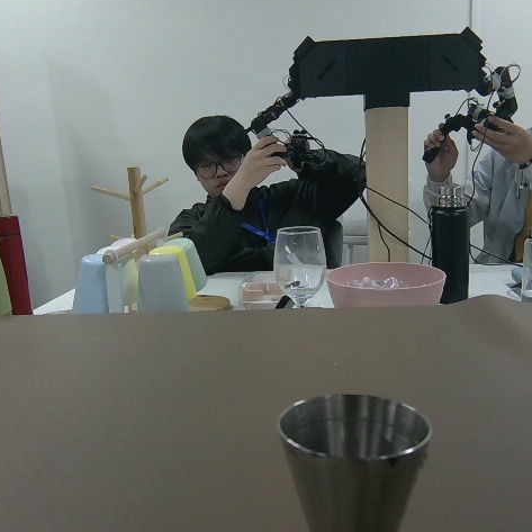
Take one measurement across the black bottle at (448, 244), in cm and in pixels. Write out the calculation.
True span ≈ 6.9 cm
Edges: (432, 244), (469, 244)
Apparent span = 469 - 432 = 37 px
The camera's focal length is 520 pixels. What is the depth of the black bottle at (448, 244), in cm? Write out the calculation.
Depth = focal length · true span / apparent span = 520 · 6.9 / 37 = 97.0 cm
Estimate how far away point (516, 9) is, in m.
2.352
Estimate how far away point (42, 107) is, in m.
2.498
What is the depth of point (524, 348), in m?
0.519
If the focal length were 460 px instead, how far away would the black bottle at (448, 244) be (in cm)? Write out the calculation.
Depth = focal length · true span / apparent span = 460 · 6.9 / 37 = 85.8 cm
